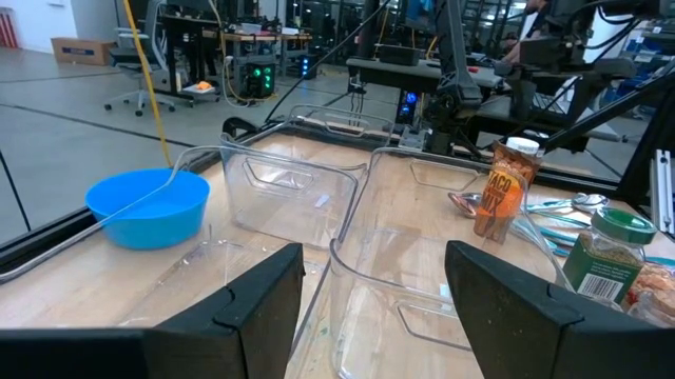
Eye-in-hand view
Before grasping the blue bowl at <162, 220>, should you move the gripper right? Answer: nope
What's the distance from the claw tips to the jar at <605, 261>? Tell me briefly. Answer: Distance from the fingertips to the jar at <605, 261>: 300 mm.
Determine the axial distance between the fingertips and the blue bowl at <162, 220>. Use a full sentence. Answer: Looking down the gripper's axis, the fingertips are behind the blue bowl at <162, 220> by 211 mm.
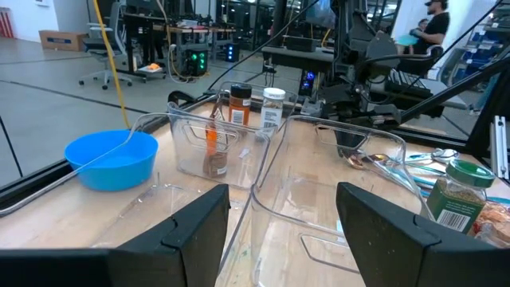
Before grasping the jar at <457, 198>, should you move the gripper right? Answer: yep
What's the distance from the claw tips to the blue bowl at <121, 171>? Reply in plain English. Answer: Distance from the fingertips to the blue bowl at <121, 171>: 297 mm.
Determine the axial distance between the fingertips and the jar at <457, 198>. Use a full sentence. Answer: Looking down the gripper's axis, the fingertips are behind the jar at <457, 198> by 166 mm.
